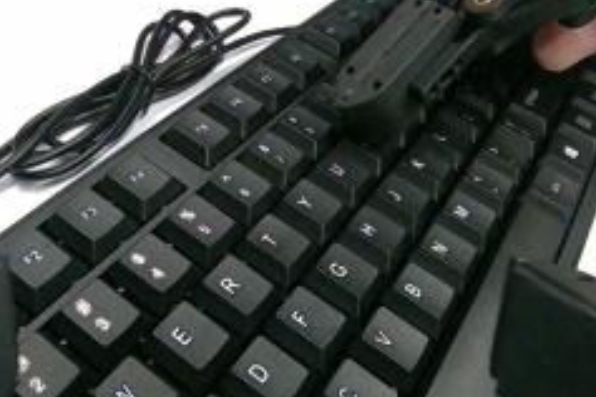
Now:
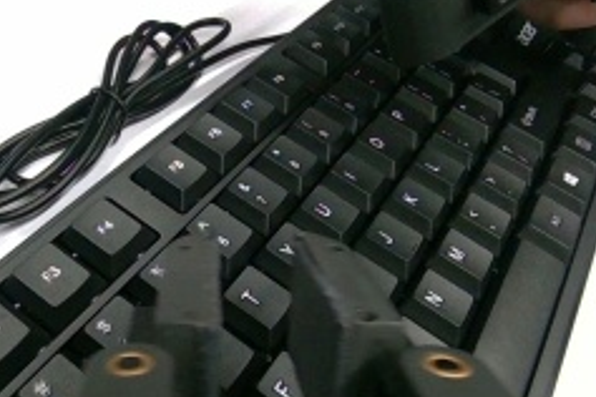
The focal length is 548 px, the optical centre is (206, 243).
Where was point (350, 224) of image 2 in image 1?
[362, 183]
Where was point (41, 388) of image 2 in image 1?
[82, 307]
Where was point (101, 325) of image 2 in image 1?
[136, 257]
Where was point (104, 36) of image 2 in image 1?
[132, 24]
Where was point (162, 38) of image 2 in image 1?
[186, 26]
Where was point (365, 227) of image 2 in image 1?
[376, 186]
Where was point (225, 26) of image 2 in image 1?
[245, 15]
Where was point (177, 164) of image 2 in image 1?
[202, 127]
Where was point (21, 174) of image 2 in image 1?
[57, 138]
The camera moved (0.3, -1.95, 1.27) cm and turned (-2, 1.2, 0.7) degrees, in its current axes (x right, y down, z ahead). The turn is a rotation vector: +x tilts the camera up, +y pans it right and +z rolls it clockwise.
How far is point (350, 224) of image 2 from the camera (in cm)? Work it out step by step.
Same point in image 1: (362, 183)
Lens distortion: small
Without the rotation = (362, 183) rotated by (2, -1.2, -0.7) degrees = (349, 162)
Disparity in y = 162 − 224 = -62 px
Pixels from centre = 162 − 243 = -81 px
Depth = (focal length × move down − pixels from centre × move ahead) ÷ disparity = (548 × (-1.95) − (-81) × 1.27) ÷ (-62) = (-1068.6 − (-102.87)) ÷ (-62) = -965.73 ÷ (-62) = 15.6 cm
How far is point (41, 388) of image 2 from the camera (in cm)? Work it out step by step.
Same point in image 1: (82, 307)
Lens distortion: small
Without the rotation = (82, 307) rotated by (2, -1.2, -0.7) degrees = (71, 290)
Disparity in y = 290 − 388 = -98 px
Pixels from centre = 290 − 243 = 47 px
Depth = (focal length × move down − pixels from centre × move ahead) ÷ disparity = (548 × (-1.95) − 47 × 1.27) ÷ (-98) = (-1068.6 − 59.69) ÷ (-98) = -1128.29 ÷ (-98) = 11.5 cm
